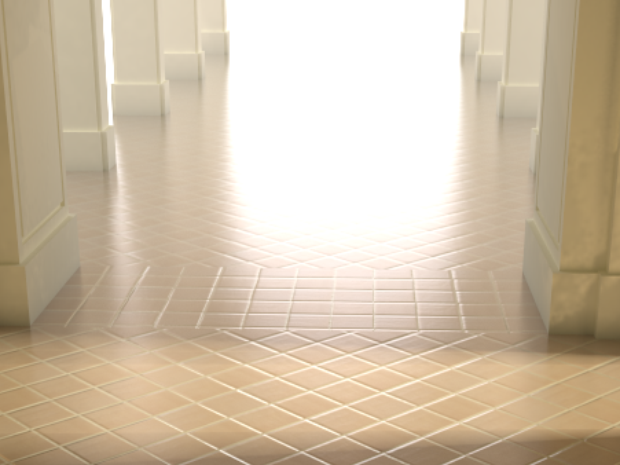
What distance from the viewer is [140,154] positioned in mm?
14165

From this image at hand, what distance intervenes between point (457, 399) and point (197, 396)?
1504 millimetres

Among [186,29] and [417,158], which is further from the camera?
[186,29]

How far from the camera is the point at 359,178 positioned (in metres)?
12.9

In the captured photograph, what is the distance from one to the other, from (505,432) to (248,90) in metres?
13.5

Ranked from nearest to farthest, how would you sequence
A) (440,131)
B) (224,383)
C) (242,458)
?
(242,458)
(224,383)
(440,131)

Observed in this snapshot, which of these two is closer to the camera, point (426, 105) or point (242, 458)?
point (242, 458)

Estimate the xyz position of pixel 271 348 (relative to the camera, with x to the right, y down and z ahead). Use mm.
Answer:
(-248, 751, 7726)

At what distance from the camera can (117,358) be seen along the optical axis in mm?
7556

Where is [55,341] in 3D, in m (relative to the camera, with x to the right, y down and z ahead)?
(-1.67, 0.72, 7.85)

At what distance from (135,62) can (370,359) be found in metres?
10.2

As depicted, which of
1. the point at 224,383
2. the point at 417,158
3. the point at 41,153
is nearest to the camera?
the point at 224,383

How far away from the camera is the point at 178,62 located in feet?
67.6

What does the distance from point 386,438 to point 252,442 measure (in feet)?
2.36

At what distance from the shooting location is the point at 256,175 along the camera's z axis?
42.7ft

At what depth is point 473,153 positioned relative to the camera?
46.6 feet

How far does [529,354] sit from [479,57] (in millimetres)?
13351

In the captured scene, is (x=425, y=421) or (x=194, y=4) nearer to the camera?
(x=425, y=421)

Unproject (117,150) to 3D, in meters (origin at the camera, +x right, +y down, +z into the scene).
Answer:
(-2.28, -0.95, 14.42)

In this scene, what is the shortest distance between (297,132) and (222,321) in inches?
298

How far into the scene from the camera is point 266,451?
20.3 feet

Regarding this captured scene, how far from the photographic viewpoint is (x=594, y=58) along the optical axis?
7603 millimetres

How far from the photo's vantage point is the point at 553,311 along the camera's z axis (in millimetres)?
7963
